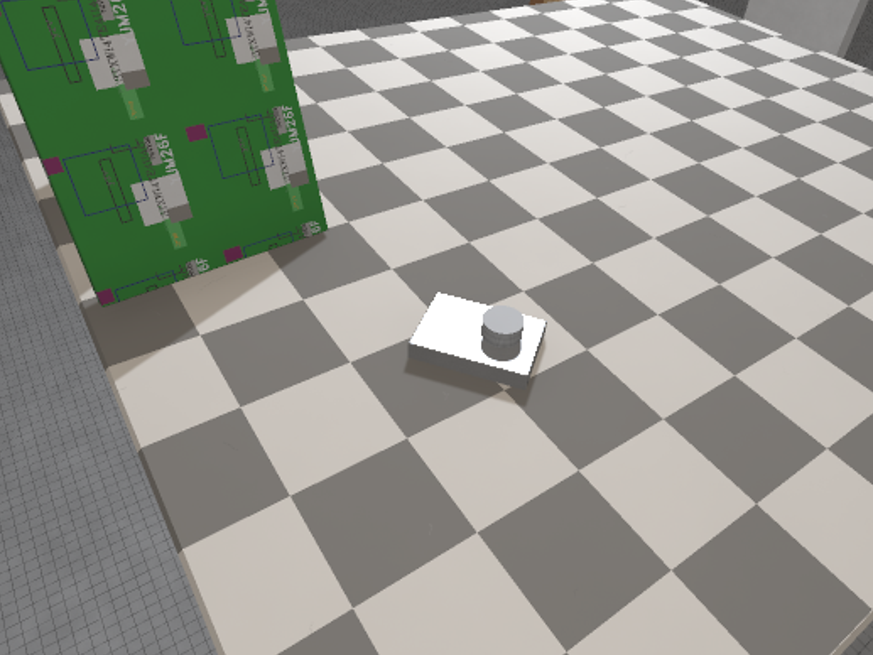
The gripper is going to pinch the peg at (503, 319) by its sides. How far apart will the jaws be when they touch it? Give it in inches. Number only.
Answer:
0.8
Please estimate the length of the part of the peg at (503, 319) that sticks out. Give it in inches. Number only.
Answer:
0.4
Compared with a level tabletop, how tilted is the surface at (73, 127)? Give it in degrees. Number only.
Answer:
72
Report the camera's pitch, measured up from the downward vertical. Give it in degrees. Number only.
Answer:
47
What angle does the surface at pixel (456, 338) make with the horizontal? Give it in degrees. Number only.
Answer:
0
